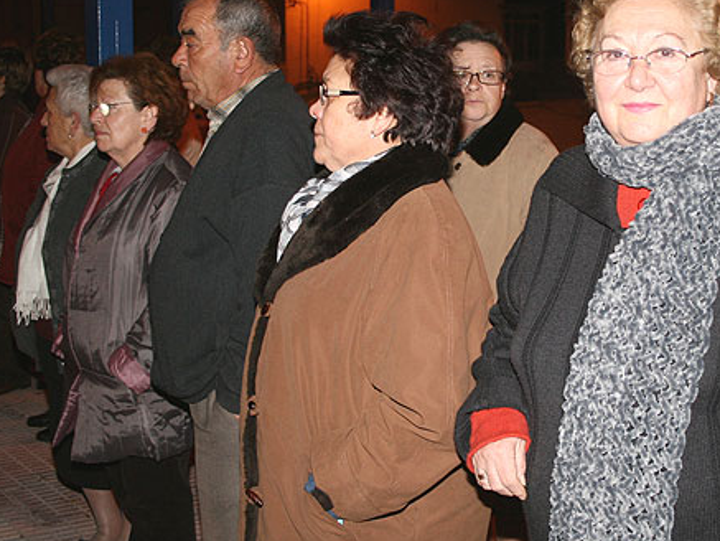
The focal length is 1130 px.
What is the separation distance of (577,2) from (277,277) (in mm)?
985

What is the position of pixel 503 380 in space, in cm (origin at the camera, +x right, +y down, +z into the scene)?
(32, 24, 248)

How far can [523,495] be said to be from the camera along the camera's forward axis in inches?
94.7

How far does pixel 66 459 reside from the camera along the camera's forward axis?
505cm

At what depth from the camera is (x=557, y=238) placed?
242 cm

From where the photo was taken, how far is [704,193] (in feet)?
6.99

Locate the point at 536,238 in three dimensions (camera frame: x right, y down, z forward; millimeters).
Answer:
(388, -71, 2476)

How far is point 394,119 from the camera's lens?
285cm

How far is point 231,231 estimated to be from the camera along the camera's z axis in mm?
3491

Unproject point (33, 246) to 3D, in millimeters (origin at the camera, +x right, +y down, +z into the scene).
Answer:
(-1505, -110, 5302)

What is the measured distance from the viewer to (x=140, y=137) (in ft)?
13.8

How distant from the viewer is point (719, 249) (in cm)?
209

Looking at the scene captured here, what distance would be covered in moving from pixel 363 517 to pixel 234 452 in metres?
1.00

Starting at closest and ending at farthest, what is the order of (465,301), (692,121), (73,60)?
(692,121)
(465,301)
(73,60)

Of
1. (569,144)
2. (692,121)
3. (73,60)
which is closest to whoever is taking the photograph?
(692,121)

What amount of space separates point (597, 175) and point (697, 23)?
14.6 inches

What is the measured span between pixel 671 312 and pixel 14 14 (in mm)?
33123

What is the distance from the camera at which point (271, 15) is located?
3918 mm

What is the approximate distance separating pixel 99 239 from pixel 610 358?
2.35 m

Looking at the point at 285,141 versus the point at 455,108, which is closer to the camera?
the point at 455,108

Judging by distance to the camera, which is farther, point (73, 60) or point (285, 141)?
point (73, 60)

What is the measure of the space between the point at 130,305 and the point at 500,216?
143 centimetres

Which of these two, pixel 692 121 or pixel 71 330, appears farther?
pixel 71 330
